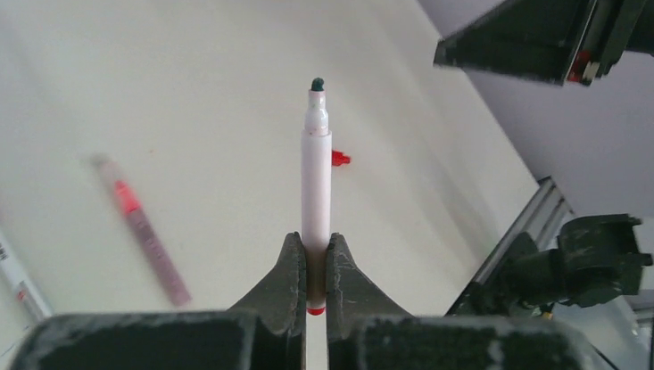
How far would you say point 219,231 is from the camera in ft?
1.007

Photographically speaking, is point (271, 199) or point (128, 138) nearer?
point (128, 138)

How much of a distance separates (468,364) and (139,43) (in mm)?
379

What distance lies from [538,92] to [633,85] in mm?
133

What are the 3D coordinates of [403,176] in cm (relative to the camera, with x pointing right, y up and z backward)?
(9.4, 1.0, -47.4)

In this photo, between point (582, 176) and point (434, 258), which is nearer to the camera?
point (434, 258)

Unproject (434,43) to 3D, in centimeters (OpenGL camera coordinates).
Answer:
(18.8, 24.9, -68.1)

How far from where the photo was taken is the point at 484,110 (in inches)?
27.14

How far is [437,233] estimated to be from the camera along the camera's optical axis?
0.469 meters

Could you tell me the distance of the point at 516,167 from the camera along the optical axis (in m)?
0.670

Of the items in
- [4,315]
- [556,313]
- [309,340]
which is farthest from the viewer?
[556,313]

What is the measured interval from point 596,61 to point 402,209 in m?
0.253

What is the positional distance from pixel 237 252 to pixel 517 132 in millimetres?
629

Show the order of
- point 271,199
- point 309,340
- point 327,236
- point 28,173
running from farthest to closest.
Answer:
point 271,199 > point 28,173 > point 327,236 > point 309,340

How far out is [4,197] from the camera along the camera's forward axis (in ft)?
0.766

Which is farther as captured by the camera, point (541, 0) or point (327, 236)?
point (541, 0)

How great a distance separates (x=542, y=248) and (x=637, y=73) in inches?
12.14

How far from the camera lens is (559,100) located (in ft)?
2.218

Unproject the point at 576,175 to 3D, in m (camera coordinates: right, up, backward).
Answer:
(0.456, 0.018, -0.701)

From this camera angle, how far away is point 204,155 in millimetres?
328

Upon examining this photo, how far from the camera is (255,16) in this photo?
0.438m

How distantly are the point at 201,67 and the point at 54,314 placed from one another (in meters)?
0.240

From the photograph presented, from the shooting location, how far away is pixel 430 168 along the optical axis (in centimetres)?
51.7
